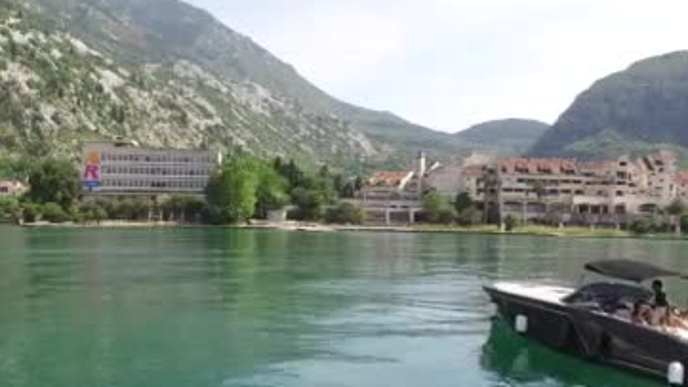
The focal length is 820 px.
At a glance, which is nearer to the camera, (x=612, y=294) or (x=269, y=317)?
(x=612, y=294)

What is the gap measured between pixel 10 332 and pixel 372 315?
16.7 m

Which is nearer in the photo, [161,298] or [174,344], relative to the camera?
[174,344]

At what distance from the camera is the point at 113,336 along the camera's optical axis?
32.6 metres

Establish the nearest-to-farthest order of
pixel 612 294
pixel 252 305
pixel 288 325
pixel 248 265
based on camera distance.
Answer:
pixel 612 294 < pixel 288 325 < pixel 252 305 < pixel 248 265

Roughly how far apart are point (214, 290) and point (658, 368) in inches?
1212

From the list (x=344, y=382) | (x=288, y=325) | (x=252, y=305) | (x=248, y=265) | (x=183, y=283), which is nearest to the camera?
(x=344, y=382)

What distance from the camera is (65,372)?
25.5 metres

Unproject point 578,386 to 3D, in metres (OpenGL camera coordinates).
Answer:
(7.30, -6.00, -25.26)

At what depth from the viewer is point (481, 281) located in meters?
61.5

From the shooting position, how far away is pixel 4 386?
23.5m

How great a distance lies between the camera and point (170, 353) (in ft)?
95.8

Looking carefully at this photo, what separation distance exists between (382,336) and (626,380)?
1100 cm

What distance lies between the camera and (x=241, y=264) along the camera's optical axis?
73.1 m

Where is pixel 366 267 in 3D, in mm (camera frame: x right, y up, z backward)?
(2023, -6631, -72555)

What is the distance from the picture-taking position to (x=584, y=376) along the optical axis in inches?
1049

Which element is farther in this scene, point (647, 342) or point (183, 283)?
point (183, 283)

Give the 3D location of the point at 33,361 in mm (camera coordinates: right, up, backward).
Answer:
(-10395, -5620, -27196)

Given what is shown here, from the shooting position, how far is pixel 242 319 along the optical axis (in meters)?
38.0

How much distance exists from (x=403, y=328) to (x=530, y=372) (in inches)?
370

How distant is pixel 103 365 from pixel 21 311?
14150 mm

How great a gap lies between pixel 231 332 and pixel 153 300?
1216 cm

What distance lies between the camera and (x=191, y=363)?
90.5ft
